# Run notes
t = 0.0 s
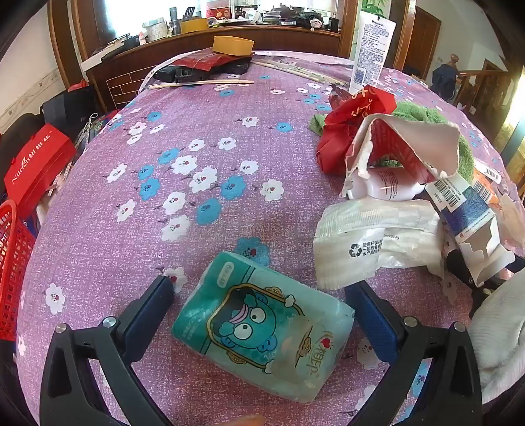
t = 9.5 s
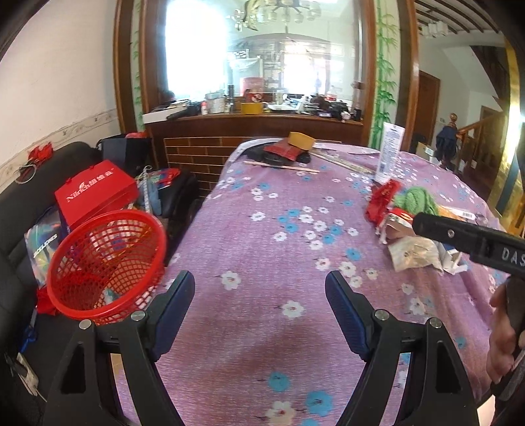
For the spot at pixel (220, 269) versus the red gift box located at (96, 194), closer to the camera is the spot at pixel (220, 269).
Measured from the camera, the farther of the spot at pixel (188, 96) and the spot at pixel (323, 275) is the spot at pixel (188, 96).
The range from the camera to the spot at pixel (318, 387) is 12.2 cm.
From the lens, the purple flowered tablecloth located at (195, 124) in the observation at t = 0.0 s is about 20.5 cm away.
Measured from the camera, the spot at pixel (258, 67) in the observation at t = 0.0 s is 34.4 cm away.
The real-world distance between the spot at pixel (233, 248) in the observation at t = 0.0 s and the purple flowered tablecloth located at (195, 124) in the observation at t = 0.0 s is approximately 15.6 cm.
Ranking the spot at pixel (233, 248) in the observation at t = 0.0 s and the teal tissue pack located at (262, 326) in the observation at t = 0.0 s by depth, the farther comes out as the spot at pixel (233, 248) in the observation at t = 0.0 s.
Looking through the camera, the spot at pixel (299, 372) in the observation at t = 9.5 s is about 13.8 cm away.
